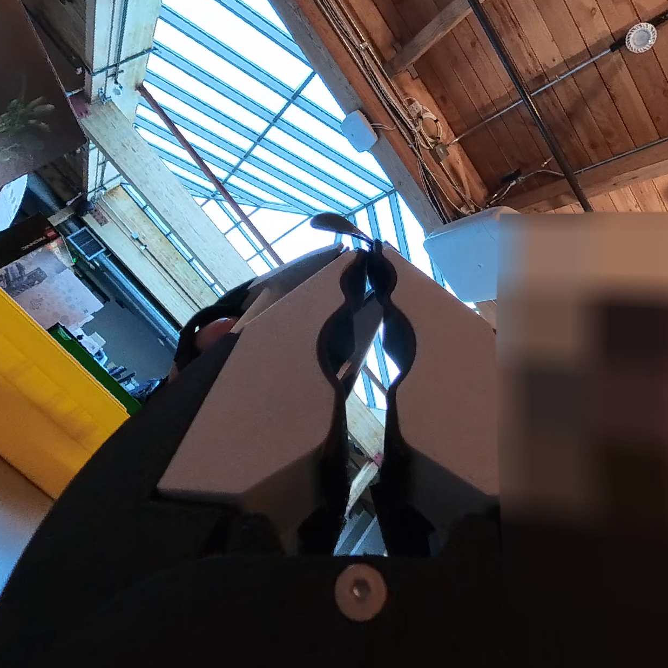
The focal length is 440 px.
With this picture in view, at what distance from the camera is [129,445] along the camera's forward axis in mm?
78

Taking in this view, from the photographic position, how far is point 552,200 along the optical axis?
2.515 meters

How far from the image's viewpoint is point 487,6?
87.64 inches

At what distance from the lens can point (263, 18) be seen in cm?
457.4

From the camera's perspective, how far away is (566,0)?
1.959m

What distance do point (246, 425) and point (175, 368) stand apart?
0.188 metres

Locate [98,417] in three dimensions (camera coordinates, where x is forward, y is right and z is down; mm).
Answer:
(515, -251, 85)

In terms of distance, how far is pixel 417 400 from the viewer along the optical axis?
0.261ft

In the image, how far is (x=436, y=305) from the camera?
0.332 feet

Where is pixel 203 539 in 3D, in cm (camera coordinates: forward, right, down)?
(6.5, -1.7, 2.7)

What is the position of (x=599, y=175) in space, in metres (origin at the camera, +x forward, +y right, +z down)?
(2.328, 1.573, -0.938)

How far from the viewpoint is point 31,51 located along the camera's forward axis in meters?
0.381

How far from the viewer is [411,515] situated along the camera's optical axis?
5.27 inches

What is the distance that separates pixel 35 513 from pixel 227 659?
479 mm
